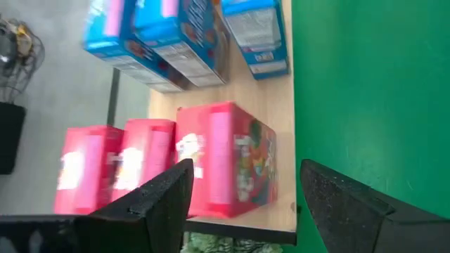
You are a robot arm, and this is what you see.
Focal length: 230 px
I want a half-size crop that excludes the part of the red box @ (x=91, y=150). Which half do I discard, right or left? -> left
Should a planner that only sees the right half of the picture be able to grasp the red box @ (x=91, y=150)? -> no
